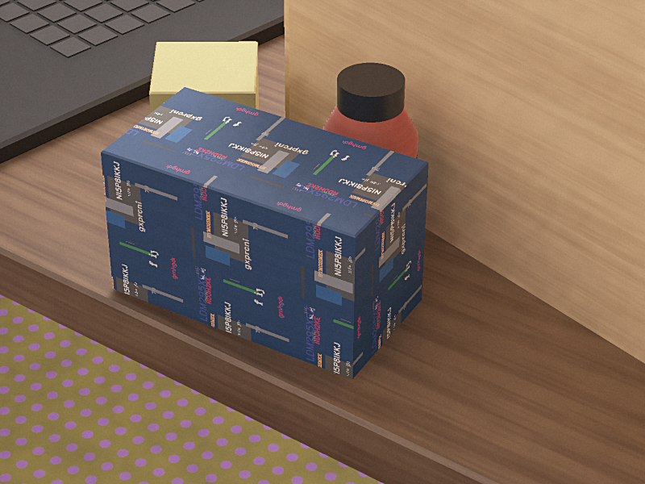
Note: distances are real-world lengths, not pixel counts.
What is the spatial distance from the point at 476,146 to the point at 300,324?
4.63 inches

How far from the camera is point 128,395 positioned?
195.1cm

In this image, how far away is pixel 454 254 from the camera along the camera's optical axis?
2.521ft

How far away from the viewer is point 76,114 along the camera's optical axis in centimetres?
85.0

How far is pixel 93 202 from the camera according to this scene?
2.631ft

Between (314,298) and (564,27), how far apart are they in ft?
0.49

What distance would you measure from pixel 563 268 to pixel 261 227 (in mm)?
140

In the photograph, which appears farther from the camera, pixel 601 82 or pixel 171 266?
pixel 171 266

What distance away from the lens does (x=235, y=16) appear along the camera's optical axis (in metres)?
0.94

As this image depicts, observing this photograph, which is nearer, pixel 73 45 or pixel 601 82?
pixel 601 82

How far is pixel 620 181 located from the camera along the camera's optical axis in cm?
67.2

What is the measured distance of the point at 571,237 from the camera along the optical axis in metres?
0.71

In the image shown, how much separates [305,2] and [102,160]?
0.15 m

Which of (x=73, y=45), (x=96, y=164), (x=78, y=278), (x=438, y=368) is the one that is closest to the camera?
(x=438, y=368)

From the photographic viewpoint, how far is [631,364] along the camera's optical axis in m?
0.70

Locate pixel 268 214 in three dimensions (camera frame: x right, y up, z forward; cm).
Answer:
(-2.2, 1.1, 66.9)

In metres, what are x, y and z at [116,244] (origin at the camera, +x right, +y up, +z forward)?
(-0.092, -0.001, 0.727)
